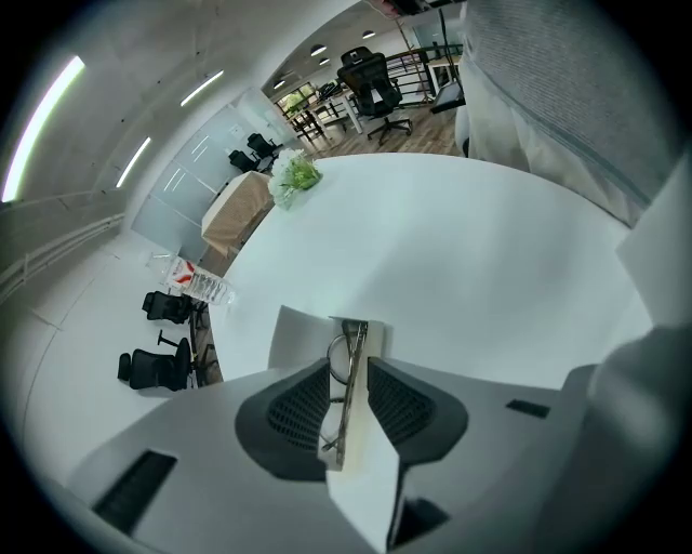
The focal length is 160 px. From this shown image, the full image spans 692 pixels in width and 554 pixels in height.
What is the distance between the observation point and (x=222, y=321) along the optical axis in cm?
34.6

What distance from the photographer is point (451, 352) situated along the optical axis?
0.132 meters

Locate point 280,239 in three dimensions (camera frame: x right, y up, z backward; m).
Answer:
(-0.155, 0.087, -0.355)

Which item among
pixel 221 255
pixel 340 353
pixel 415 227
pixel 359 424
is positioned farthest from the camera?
pixel 221 255

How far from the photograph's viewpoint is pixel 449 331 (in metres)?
0.140

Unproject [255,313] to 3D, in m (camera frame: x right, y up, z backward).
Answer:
(-0.180, -0.071, -0.291)

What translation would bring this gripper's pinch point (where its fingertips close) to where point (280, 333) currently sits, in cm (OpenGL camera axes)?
(-8.2, -0.9, -5.7)

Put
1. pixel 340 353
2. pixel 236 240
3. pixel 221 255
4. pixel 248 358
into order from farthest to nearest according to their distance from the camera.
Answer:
pixel 221 255
pixel 236 240
pixel 248 358
pixel 340 353

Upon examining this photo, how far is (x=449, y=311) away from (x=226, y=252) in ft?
6.333

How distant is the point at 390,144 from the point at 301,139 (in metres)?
3.844

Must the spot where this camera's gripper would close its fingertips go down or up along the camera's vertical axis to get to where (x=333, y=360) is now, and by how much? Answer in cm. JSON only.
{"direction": "down", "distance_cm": 4.5}

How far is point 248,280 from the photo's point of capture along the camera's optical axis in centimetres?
35.4

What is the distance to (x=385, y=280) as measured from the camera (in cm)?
19.6

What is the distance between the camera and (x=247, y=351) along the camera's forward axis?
0.262 metres

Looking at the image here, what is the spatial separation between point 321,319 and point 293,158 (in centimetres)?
37.0

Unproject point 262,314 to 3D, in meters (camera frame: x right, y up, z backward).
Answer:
(-0.160, -0.070, -0.280)

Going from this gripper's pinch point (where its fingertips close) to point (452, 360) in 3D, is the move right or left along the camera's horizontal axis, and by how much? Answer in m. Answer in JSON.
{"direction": "right", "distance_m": 0.091}

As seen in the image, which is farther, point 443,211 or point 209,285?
point 209,285

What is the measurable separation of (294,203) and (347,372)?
0.407 m

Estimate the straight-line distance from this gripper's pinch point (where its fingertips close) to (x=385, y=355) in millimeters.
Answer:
67

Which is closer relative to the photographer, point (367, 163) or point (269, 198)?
point (367, 163)

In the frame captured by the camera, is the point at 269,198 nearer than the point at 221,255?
Yes

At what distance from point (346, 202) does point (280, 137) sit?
20.811ft

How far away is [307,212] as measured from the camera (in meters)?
0.347

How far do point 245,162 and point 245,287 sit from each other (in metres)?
5.332

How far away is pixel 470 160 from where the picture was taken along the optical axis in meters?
0.203

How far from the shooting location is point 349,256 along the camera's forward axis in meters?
0.238
